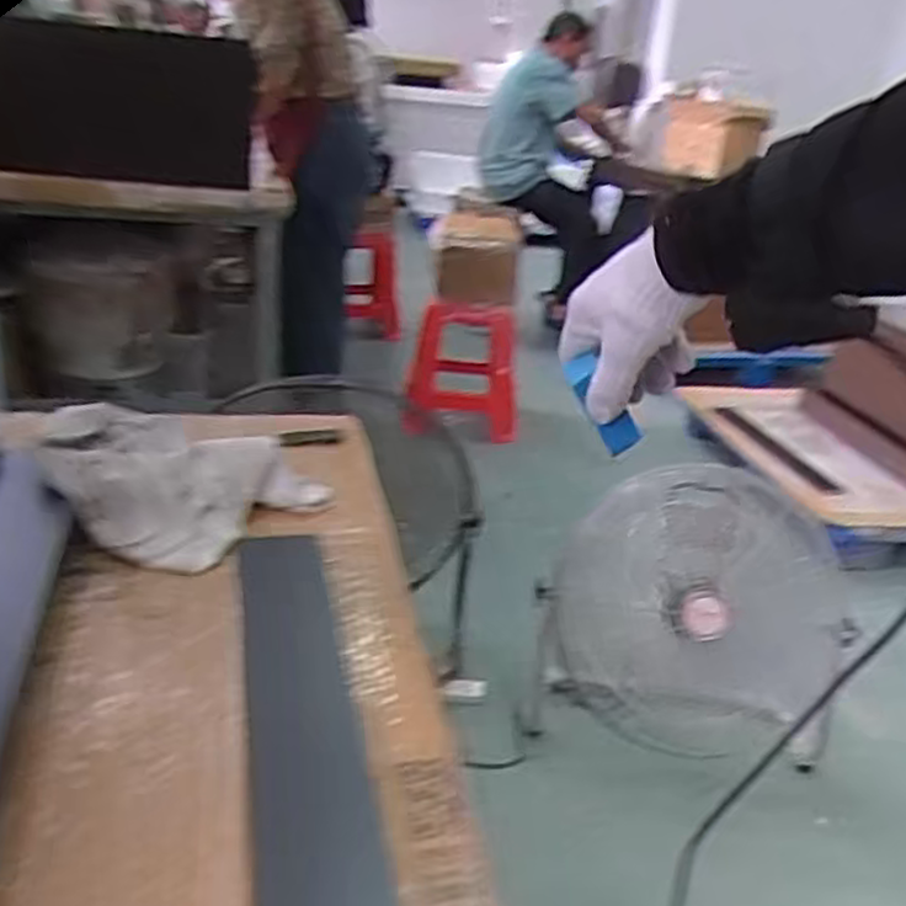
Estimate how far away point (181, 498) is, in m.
0.64
